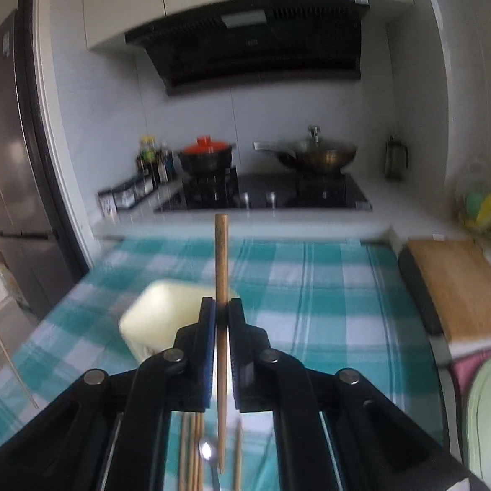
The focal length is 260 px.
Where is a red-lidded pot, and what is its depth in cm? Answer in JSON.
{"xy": [207, 157], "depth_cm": 94.2}
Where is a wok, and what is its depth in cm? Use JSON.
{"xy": [313, 155], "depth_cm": 76.9}
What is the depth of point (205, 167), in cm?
97.0
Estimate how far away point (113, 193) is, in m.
0.954
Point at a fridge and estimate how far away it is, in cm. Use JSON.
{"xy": [6, 157], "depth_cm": 83.8}
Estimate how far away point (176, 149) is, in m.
1.306
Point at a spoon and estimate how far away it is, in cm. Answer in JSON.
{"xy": [207, 448], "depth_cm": 25.8}
